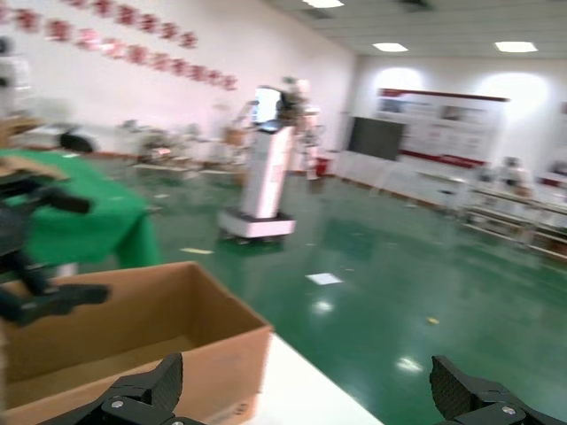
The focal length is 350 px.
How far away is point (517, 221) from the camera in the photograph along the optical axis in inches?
209.53

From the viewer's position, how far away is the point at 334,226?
4456 millimetres

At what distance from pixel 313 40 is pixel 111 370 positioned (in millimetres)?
7282

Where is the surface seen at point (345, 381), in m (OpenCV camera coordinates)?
(0.312, 0.857, 1.777)

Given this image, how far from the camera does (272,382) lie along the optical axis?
0.623 m

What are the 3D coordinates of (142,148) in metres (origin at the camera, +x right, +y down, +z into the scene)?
(-2.223, -1.034, 5.370)

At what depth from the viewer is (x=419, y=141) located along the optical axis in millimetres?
6608

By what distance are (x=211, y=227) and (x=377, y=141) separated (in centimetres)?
433.1

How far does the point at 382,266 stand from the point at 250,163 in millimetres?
1652

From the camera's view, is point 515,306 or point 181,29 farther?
point 181,29

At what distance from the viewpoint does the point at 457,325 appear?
2.574 m

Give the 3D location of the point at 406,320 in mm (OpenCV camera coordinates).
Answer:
(877, 766, 2512)

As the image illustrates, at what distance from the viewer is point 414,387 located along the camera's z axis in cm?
183.0

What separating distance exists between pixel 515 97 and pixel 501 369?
17.171 feet

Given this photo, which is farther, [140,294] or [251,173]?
[251,173]

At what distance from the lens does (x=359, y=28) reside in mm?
6128

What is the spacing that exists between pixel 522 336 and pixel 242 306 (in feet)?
9.433

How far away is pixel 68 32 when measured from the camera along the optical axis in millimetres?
4530

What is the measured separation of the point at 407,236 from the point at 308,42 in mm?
4374

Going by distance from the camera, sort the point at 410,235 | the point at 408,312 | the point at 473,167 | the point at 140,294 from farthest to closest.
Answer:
1. the point at 473,167
2. the point at 410,235
3. the point at 408,312
4. the point at 140,294

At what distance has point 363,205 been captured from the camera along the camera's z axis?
5.897 metres

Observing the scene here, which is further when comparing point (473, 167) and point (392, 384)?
point (473, 167)

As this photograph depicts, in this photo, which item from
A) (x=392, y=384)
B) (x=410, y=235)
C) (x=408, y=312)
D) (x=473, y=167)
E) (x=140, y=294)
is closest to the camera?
(x=140, y=294)
